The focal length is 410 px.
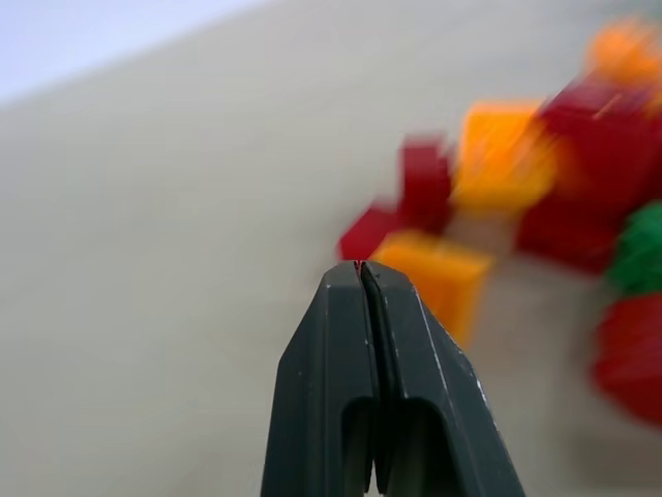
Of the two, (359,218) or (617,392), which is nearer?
(617,392)

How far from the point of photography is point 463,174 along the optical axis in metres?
0.166

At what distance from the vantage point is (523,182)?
0.519 ft

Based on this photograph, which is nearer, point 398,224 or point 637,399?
point 637,399

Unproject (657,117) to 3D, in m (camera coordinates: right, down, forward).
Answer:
(0.115, -0.047, 0.142)

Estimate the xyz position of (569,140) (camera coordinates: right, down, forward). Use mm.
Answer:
(90, -41, 152)

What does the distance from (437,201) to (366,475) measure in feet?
0.437

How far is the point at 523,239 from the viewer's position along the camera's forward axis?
0.548 ft

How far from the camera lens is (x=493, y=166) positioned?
0.537 feet

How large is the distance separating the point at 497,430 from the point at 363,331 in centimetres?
2.4

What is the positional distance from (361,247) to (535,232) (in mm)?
70

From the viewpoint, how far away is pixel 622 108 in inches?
5.74

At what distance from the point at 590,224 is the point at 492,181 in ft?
0.132

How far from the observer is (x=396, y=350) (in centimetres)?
6.3

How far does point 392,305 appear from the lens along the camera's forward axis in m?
0.071

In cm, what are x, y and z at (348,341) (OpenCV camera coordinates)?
(0.3, 1.4, 6.4)

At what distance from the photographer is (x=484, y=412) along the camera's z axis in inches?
2.32

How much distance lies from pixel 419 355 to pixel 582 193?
0.129 meters

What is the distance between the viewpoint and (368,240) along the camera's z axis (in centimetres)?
17.0
